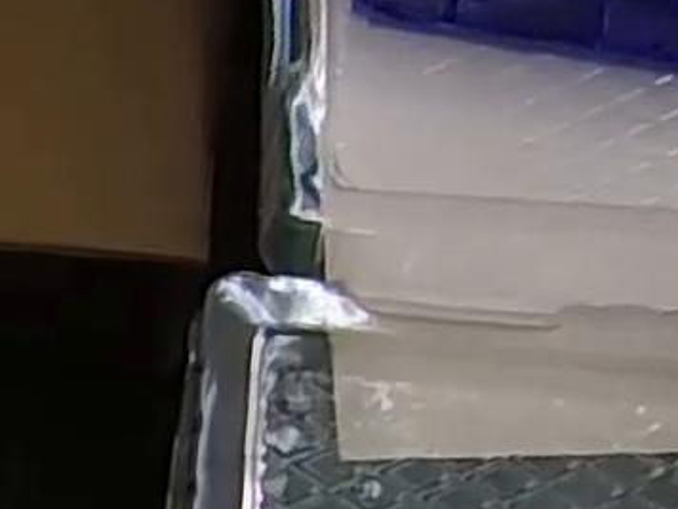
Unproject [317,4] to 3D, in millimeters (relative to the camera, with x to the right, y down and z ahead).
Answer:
(-6, -70, 366)

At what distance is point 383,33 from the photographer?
389 millimetres

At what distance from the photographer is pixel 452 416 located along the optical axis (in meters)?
0.340

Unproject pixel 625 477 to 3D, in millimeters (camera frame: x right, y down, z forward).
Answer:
(74, 58, 343)

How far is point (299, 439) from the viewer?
0.330 meters

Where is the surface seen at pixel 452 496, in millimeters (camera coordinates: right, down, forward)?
(29, 62, 332)

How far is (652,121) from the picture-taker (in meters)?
0.386

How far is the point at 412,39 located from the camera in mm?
388

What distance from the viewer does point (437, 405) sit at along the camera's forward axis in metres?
0.339

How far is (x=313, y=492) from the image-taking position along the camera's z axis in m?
0.325

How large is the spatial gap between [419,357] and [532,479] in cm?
4.2

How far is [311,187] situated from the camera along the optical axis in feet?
1.094

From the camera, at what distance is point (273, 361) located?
1.085 feet
